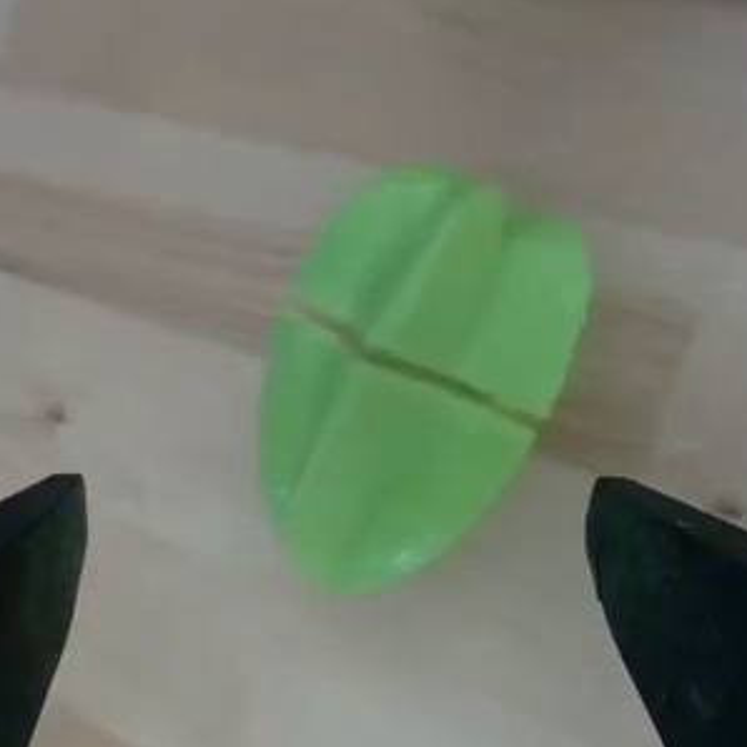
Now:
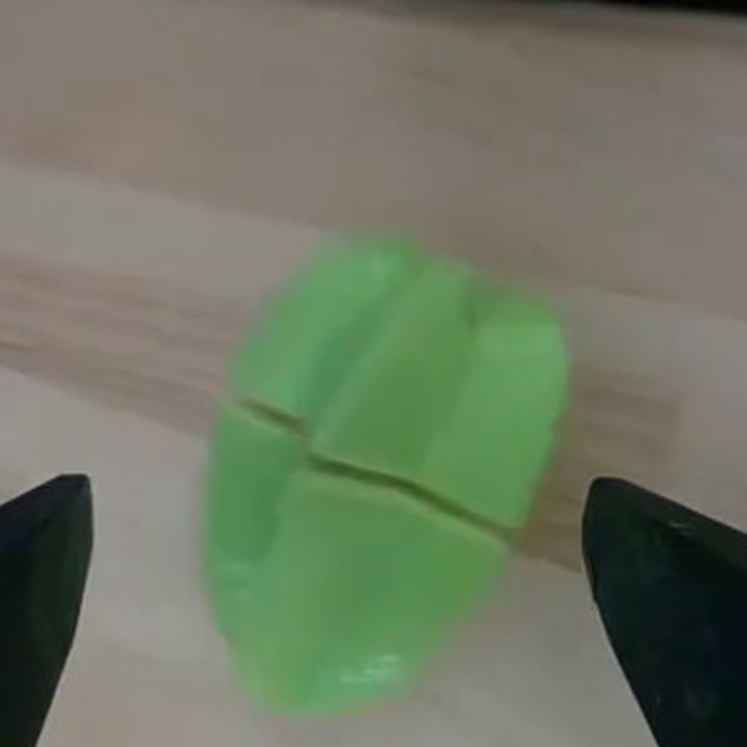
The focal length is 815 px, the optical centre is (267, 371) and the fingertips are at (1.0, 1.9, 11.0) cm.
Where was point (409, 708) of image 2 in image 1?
[444, 580]
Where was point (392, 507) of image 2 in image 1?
[433, 407]
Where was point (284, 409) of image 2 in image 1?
[340, 318]
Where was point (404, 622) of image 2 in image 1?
[439, 507]
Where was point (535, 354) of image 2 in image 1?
[564, 267]
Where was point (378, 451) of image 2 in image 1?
[422, 357]
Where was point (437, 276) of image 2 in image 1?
[478, 195]
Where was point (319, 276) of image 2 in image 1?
[372, 195]
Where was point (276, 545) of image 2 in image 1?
[323, 442]
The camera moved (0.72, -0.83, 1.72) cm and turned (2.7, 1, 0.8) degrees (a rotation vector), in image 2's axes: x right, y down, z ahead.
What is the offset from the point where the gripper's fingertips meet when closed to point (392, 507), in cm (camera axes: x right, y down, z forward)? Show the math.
Match in image 1: (433, 407)
Lens distortion: small
Without the rotation = (433, 407) rotated by (-2.7, -1, -0.8) degrees = (419, 443)
Shift in y = 443 - 507 = -64 px
Pixels from centre = 443 - 371 = 72 px
Depth = (focal length · move down - pixels from centre · move ahead) / shift = (815 · (-0.83) - 72 · 1.72) / (-64) = (-676.45 - 123.84) / (-64) = -800.29 / (-64) = 12.5 cm
Right of the camera = (x - centre x) · depth / focal length = (392 - 267) · 12.5 / 815 = 1.9 cm
Down from the camera = (y - centre y) · depth / focal length = (507 - 371) · 12.5 / 815 = 2.1 cm
From the fingertips = (right, down, depth) - fingertips = (1.9, 2.1, 12.5) - (1.0, 1.9, 11.0) = (0.9, 0.2, 1.5) cm
Would the fingertips close on that exact spot? maybe
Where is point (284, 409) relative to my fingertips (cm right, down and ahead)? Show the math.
Match in image 1: (340, 318)
Lens distortion: small
Without the rotation = (340, 318) rotated by (-2.7, -1, -0.8) degrees = (325, 356)
Shift in y = 356 - 409 = -53 px
Pixels from centre = 356 - 371 = -15 px
Depth = (focal length · move down - pixels from centre · move ahead) / shift = (815 · (-0.83) - (-15) · 1.72) / (-53) = (-676.45 - (-25.8)) / (-53) = -650.65 / (-53) = 12.3 cm
Right of the camera = (x - centre x) · depth / focal length = (284 - 267) · 12.3 / 815 = 0.3 cm
Down from the camera = (y - centre y) · depth / focal length = (409 - 371) · 12.3 / 815 = 0.6 cm
From the fingertips = (right, down, depth) - fingertips = (0.3, 0.6, 12.3) - (1.0, 1.9, 11.0) = (-0.7, -1.3, 1.3) cm
Would the fingertips close on that exact spot? no
